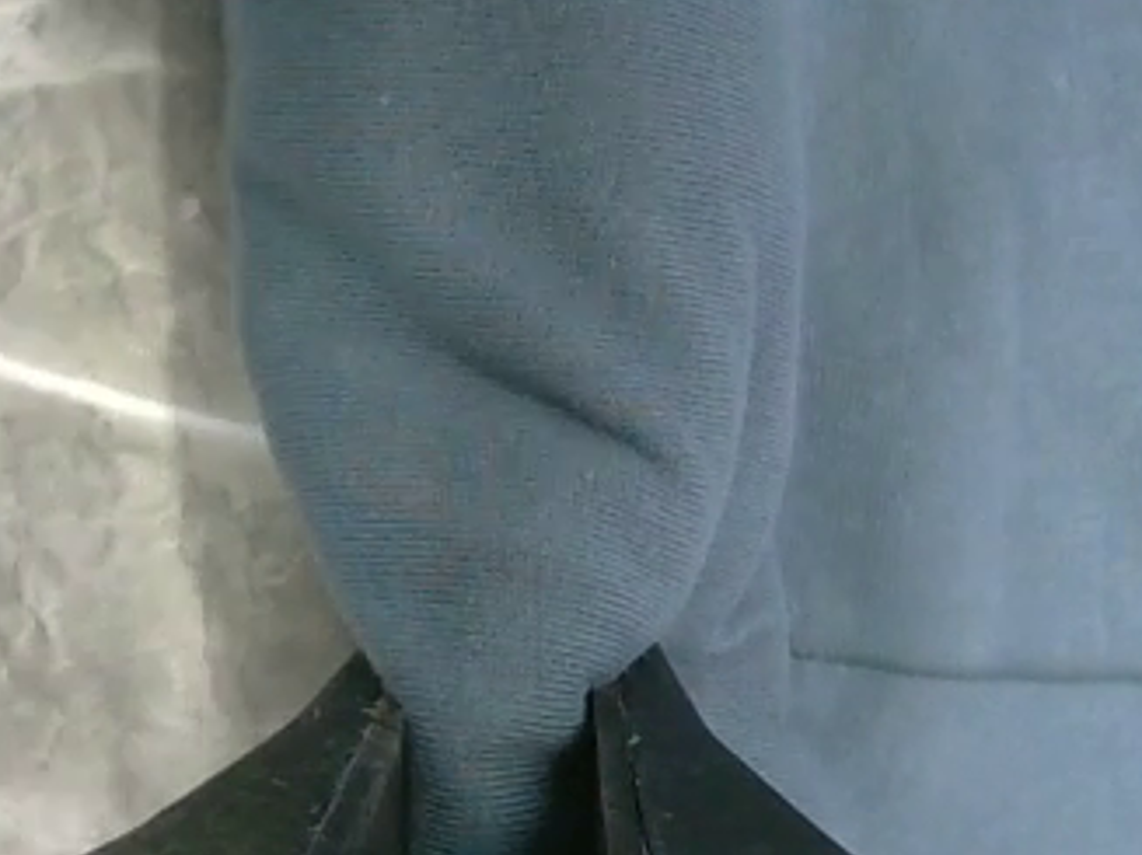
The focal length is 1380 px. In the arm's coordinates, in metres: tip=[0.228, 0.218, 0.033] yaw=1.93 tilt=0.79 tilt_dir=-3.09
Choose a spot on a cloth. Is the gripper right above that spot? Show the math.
Cloth: at (944, 172)
Going straight down, the gripper lands at: (473, 597)
Gap right in the picture: about 0.063 m
Gap up in the picture: about 0.053 m
Picture right, in the arm's axes = (cos(yaw), sin(yaw)) = (cos(1.93), sin(1.93)) = (-0.352, 0.936)
Picture up, in the arm's axes = (-sin(yaw), cos(yaw)) = (-0.936, -0.352)
Move = gap right * picture right + gap up * picture up = 0.063 * (-0.352, 0.936) + 0.053 * (-0.936, -0.352) = (-0.072, 0.040) m
Goal = tip + move = (0.228, 0.218) + (-0.072, 0.040) = (0.156, 0.258) m
Distance to move = sqrt((-0.072)^2 + 0.040^2) = 0.082 m
Lined up (within 0.02 m)? 0.082 >= 0.02, so no
